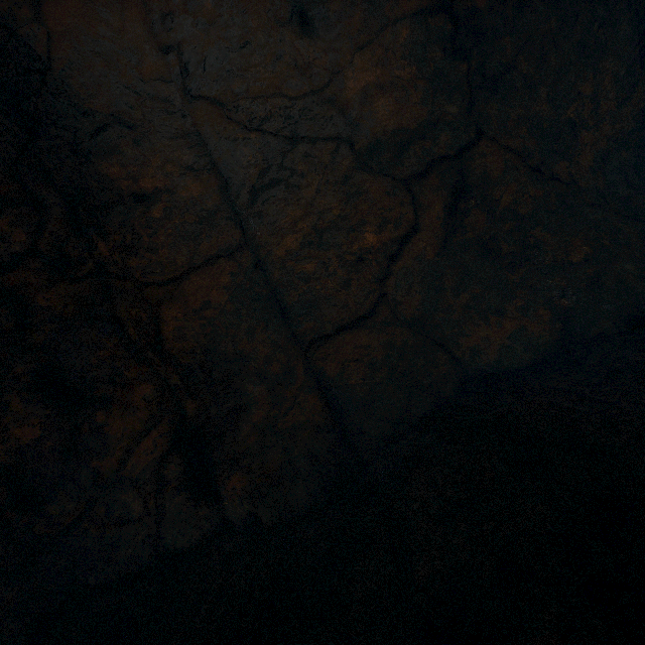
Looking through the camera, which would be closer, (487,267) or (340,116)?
(340,116)

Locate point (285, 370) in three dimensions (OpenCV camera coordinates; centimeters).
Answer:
(-37, 48, 325)

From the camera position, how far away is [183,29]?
2.92 meters

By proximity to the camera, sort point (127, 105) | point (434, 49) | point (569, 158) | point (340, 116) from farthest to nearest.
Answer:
point (569, 158) → point (434, 49) → point (340, 116) → point (127, 105)

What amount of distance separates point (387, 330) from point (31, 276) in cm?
364

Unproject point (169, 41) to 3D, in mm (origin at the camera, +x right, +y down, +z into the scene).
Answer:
(-1404, -2580, 2965)

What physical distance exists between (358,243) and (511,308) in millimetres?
1909

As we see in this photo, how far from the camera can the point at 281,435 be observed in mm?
2988

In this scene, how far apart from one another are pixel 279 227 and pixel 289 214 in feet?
0.57

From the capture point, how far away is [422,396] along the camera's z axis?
2988mm

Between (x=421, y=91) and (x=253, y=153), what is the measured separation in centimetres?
217

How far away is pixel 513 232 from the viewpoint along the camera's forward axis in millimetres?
3842

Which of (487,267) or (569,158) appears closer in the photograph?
(487,267)

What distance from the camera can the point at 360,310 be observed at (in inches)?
137

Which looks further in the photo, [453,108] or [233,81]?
[453,108]

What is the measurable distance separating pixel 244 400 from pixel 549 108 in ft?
17.2

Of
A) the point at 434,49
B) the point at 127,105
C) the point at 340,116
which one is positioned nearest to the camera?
the point at 127,105

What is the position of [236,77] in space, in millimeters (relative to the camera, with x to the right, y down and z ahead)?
(-839, -2388, 3139)

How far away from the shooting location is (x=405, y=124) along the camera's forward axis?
3.78 meters

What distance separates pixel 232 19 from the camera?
2.93 meters

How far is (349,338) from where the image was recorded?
11.0 feet

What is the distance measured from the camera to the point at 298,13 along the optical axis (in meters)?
3.11

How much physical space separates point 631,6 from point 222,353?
6.53 metres
